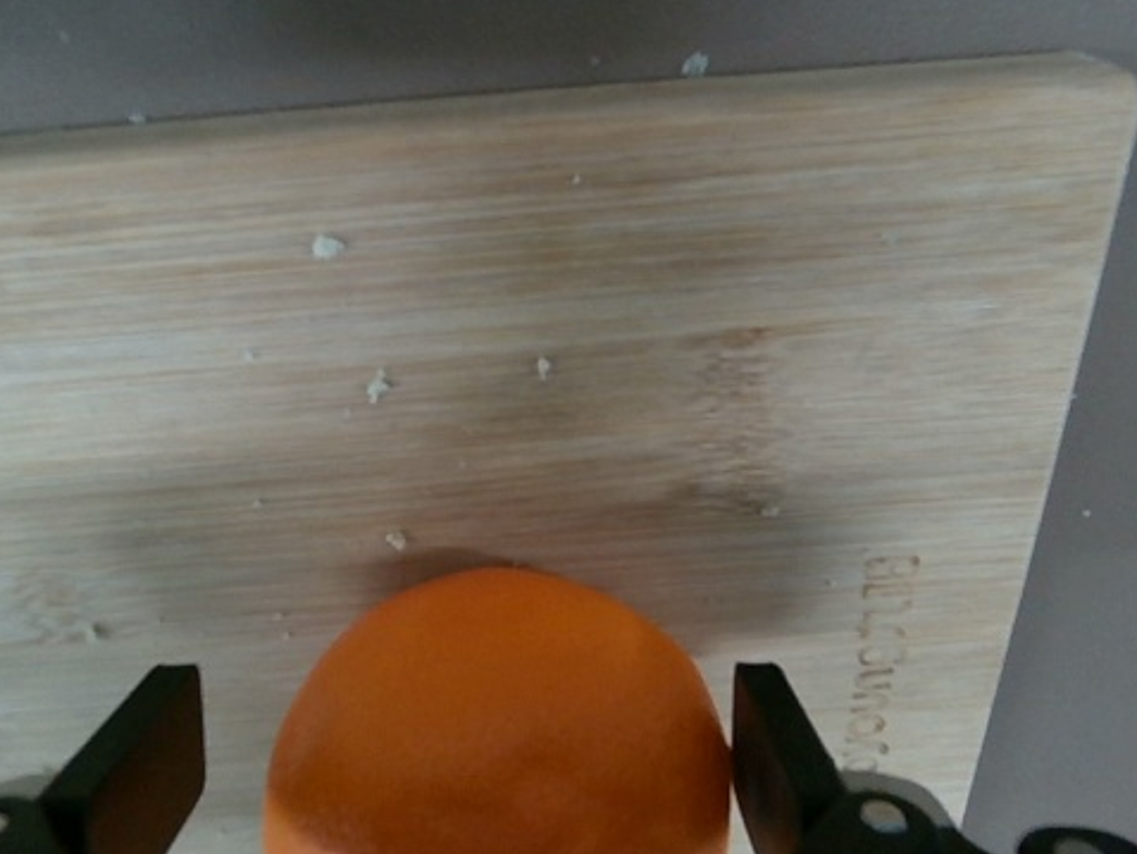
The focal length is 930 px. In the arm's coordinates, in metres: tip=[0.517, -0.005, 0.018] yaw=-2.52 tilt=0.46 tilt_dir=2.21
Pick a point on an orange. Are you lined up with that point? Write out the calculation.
Orange: pixel (496, 743)
Going straight down, the gripper lands at: (471, 641)
Gap right in the picture ≈ 0.006 m
Gap up in the picture ≈ 0.026 m, ignoring height (the point only appears below the landing spot because of the viewpoint)
Picture right, in the arm's axes = (cos(yaw), sin(yaw)) = (cos(-2.52), sin(-2.52)) = (-0.813, -0.582)
Picture up, in the arm's axes = (-sin(yaw), cos(yaw)) = (0.582, -0.813)
Move = gap right × picture right + gap up × picture up = 0.006 × (-0.813, -0.582) + 0.026 × (0.582, -0.813) = (0.010, -0.025) m
Goal = tip + move = (0.517, -0.005) + (0.010, -0.025) = (0.527, -0.030) m
Length of the move = √(0.010² + (-0.025)²) = 0.027 m
Lined up (within 0.02 m)? 0.027 ≥ 0.02, so no
